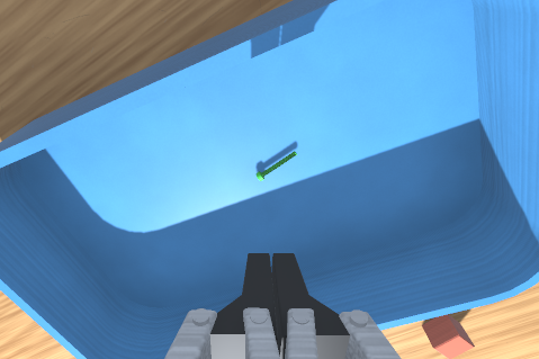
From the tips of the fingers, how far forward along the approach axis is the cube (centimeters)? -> 8.7 cm
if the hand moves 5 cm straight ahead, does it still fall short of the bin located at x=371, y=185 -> yep
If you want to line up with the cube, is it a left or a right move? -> right
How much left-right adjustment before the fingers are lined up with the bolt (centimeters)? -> right 0.9 cm
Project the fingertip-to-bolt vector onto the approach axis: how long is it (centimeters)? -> 9.3 cm
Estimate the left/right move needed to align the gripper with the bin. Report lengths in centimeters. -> right 7.0 cm
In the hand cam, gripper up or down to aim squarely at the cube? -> down
